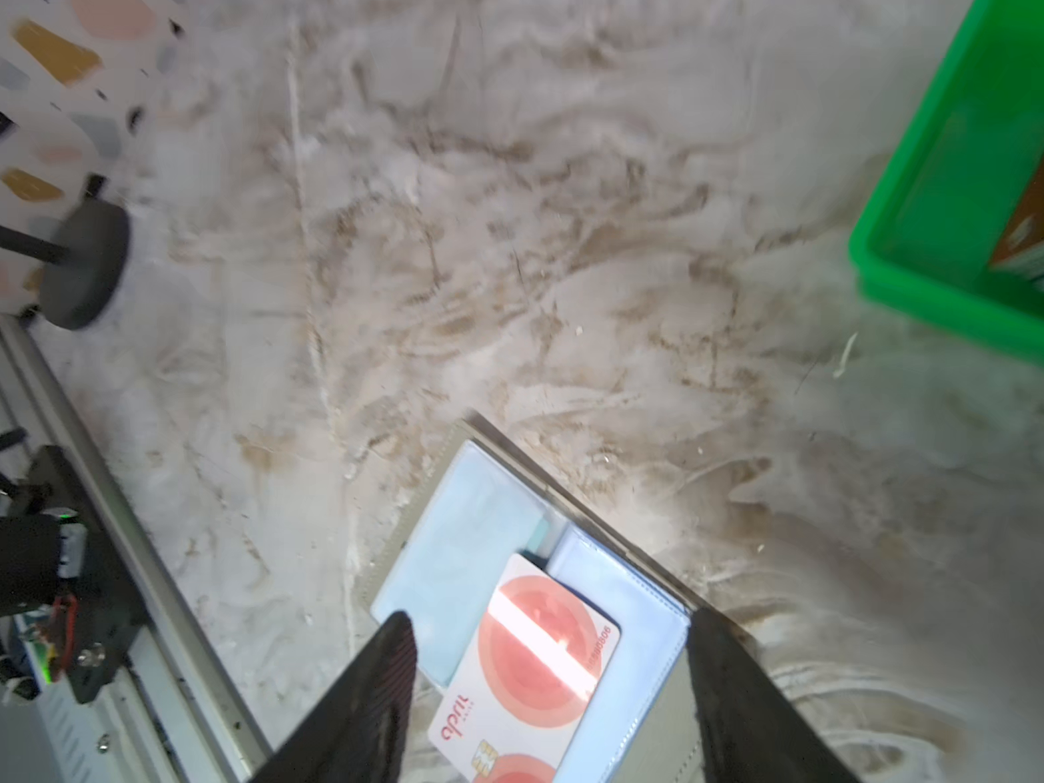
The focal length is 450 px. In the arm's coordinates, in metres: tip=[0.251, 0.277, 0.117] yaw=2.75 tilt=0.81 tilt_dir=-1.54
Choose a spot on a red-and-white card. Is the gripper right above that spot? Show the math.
Red-and-white card: at (539, 662)
Spot straight below the gripper: (642, 572)
Offset right in the image ≈ -0.044 m
Offset up in the image ≈ -0.034 m
Image right, in the arm's axes = (cos(yaw), sin(yaw)) = (cos(2.75), sin(2.75)) = (-0.924, 0.382)
Image up, in the arm's axes = (-sin(yaw), cos(yaw)) = (-0.382, -0.924)
Move = offset right × image right + offset up × image up = -0.044 × (-0.924, 0.382) + (-0.034) × (-0.382, -0.924) = (0.054, 0.015) m
New position = tip + move = (0.251, 0.277) + (0.054, 0.015) = (0.305, 0.292) m
Length of the move = √(0.054² + 0.015²) = 0.056 m
Lined up (within 0.02 m)? 0.056 ≥ 0.02, so no
